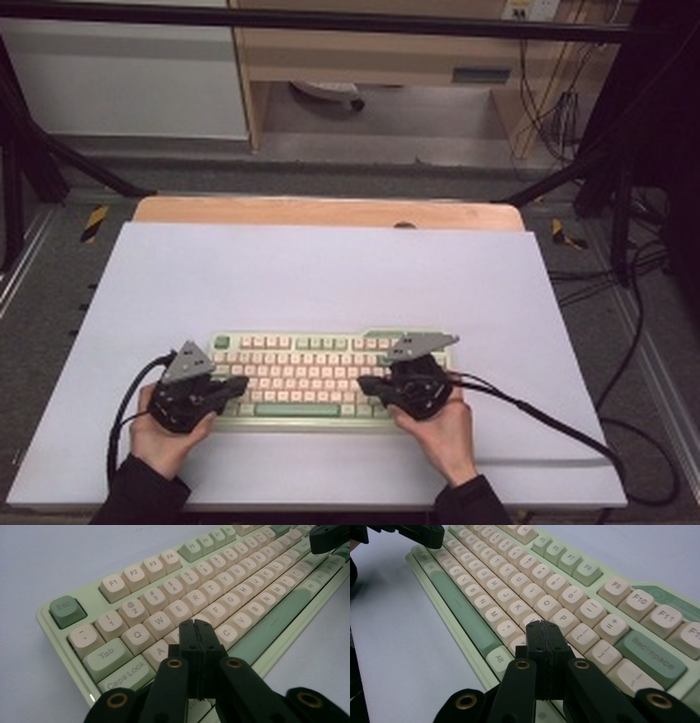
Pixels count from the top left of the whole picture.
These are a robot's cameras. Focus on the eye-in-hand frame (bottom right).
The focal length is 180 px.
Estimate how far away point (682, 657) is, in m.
0.11
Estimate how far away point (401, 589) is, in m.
0.23
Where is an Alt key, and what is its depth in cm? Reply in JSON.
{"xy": [495, 658], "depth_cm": 13.0}
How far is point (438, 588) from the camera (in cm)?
18.2
